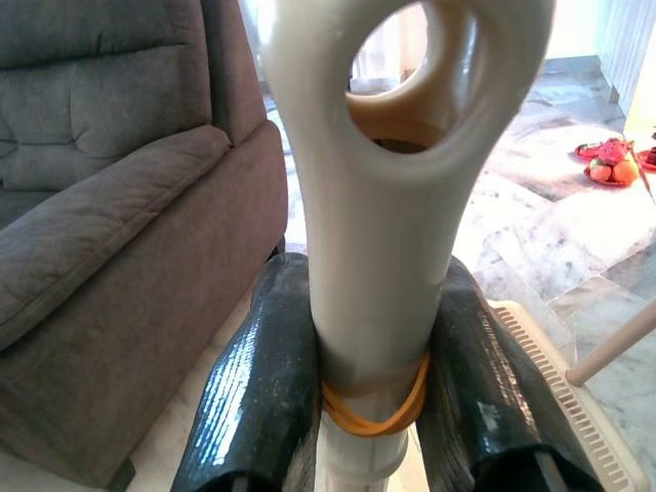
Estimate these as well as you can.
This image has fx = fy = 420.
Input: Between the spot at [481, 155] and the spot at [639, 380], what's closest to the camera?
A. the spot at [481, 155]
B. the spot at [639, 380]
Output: A
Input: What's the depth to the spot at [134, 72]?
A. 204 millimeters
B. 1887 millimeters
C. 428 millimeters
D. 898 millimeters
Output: D
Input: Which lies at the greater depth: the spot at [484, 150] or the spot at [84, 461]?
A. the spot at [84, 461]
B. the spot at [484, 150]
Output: A
